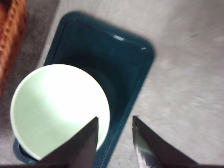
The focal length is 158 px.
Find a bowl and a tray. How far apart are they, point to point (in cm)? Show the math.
Bowl: at (59, 111), depth ≈ 25.8 cm
Tray: at (126, 70), depth ≈ 25.4 cm
Offset in the image plane ≈ 12.7 cm
Depth offset = 25.8 - 25.4 = 0.4 cm
Straight-line distance = √(offset in the image plane² + depth offset²) = √(12.7² + 0.4²) = 12.7 cm
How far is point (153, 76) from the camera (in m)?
0.26
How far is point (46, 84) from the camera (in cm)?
22.6
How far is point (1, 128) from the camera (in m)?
0.28
